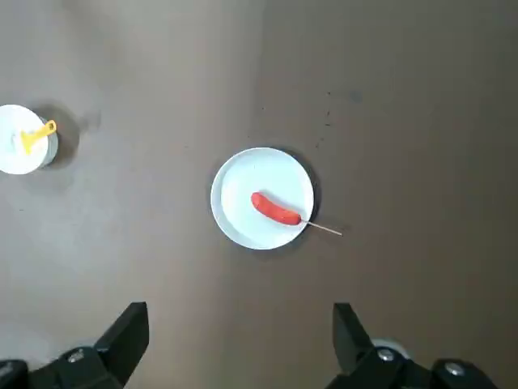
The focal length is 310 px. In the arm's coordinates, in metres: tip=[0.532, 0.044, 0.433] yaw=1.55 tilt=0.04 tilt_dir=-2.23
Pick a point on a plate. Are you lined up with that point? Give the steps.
Plate: at (235, 223)
Where the gripper would land: (263, 206)
Error right in the image ≈ -0.052 m
Error up in the image ≈ -0.035 m
Image right, in the arm's axes = (cos(yaw), sin(yaw)) = (cos(1.55), sin(1.55)) = (0.021, 1.000)
Image up, in the arm's axes = (-sin(yaw), cos(yaw)) = (-1.000, 0.021)
Move = error right × image right + error up × image up = -0.052 × (0.021, 1.000) + (-0.035) × (-1.000, 0.021) = (0.034, -0.053) m
Goal = tip + move = (0.532, 0.044) + (0.034, -0.053) = (0.566, -0.009) m
Length of the move = √(0.034² + (-0.053)²) = 0.063 m
Lined up (within 0.02 m)? 0.063 ≥ 0.02, so no
